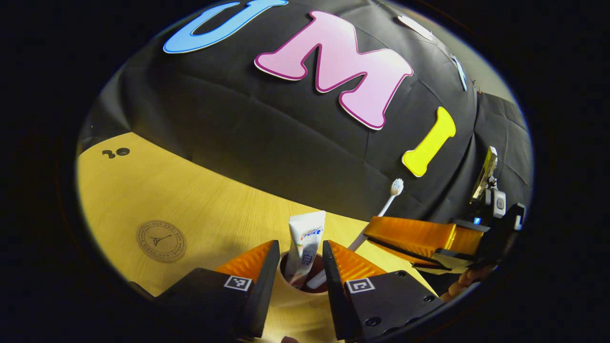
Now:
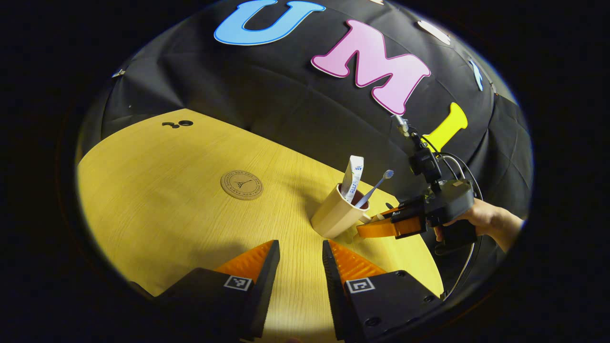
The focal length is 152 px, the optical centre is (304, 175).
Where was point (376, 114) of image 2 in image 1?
[346, 130]
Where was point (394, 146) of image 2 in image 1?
[371, 169]
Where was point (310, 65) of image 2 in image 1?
[253, 66]
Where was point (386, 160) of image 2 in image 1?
[363, 189]
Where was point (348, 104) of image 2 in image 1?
[306, 118]
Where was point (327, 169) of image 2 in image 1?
[287, 205]
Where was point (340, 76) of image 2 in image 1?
[294, 79]
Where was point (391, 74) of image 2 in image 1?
[364, 73]
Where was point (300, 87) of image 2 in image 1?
[241, 99]
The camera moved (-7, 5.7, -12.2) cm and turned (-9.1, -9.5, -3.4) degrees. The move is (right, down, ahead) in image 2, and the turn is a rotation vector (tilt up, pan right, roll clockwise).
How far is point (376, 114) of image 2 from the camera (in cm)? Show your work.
In image 1: (346, 130)
Lens distortion: too large to triangulate
Depth by eye ≈ 42.2 cm
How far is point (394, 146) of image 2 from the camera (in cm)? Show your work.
In image 1: (371, 169)
Lens distortion: too large to triangulate
Depth by eye ≈ 49.4 cm
